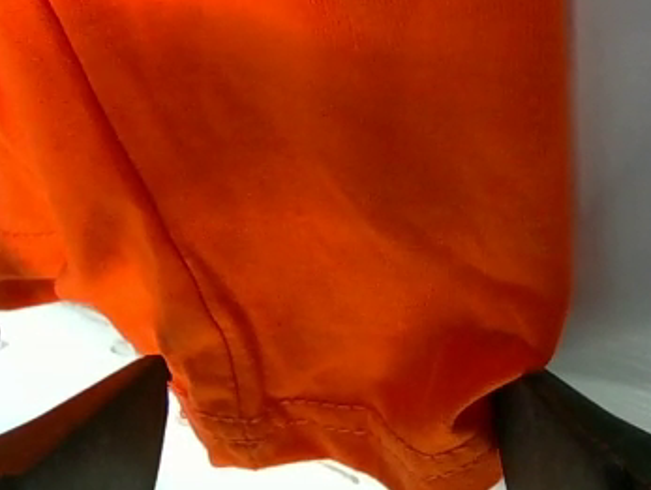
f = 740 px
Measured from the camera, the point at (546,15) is 0.09 meters away.
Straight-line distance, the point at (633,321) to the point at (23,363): 0.36 meters.
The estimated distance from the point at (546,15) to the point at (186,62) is 0.05 meters.
